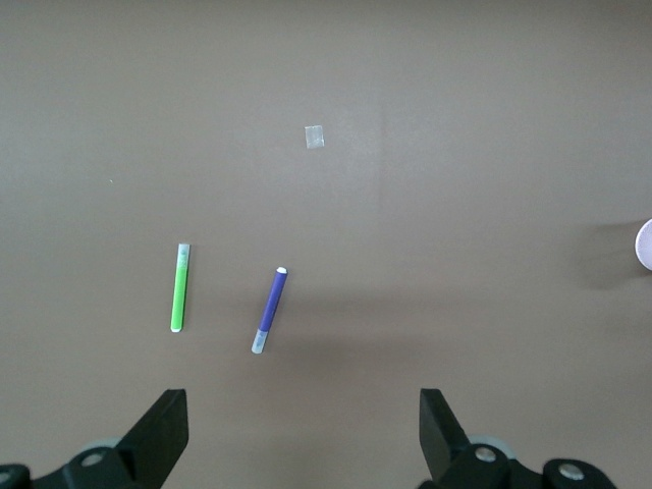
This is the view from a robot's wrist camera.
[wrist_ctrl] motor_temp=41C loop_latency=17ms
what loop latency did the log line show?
The loop latency was 17 ms.
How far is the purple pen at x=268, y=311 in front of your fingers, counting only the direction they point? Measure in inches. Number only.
16.0
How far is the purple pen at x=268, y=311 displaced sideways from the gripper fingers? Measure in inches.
3.1 to the left
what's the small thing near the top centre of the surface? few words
Small translucent, tape-like square
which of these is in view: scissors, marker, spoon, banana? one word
Marker
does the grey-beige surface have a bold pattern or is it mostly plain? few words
Mostly plain, faint smudges
